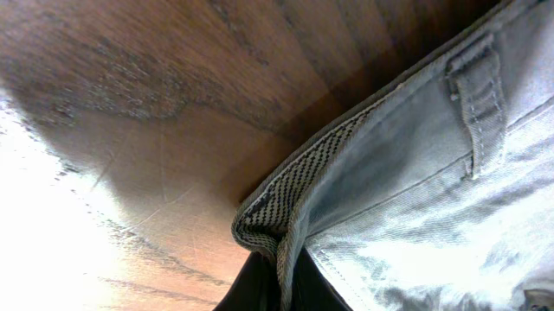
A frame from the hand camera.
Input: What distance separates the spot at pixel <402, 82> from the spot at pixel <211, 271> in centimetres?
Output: ~9.1 cm.
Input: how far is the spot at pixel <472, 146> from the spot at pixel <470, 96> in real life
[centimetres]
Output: ~2.3 cm.
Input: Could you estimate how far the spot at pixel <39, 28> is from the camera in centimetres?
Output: ~4.5 cm.
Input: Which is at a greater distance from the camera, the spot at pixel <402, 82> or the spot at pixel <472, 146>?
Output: The spot at pixel <472, 146>.
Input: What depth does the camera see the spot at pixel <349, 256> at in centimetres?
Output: ~11.4 cm.
